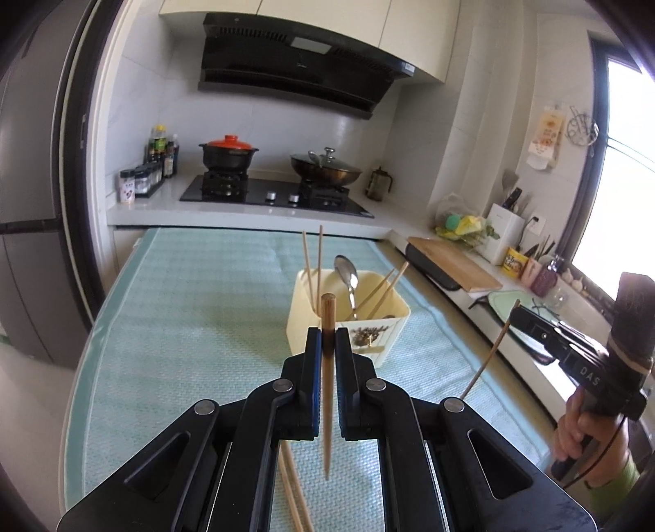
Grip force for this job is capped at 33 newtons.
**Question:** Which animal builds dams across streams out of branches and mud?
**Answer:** Beavers build dams out of branches and mud.

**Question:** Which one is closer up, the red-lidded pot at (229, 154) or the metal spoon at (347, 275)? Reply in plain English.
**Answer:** For the red-lidded pot at (229, 154) versus the metal spoon at (347, 275), closer to the camera is the metal spoon.

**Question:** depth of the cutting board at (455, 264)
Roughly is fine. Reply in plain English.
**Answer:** The cutting board at (455, 264) is at a depth of 73 centimeters.

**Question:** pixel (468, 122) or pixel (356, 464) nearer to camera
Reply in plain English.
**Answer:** Looking at pixel (468, 122) and pixel (356, 464), what sits nearer the lens is pixel (356, 464).

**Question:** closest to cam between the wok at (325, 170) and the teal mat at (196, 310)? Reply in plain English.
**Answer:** Measured from the camera, the closer of the wok at (325, 170) and the teal mat at (196, 310) is the teal mat.

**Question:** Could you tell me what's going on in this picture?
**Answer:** A black two-fingered gripper holds a wooden chopstick over a cloth-covered table in a kitchen, with a utensil holder in front of it and a hand holding another gripper device at the right.

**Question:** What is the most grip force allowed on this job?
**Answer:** The grip force may go up to 33 newtons.

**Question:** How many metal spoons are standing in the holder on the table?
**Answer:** Just one

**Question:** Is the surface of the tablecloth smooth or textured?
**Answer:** Textured

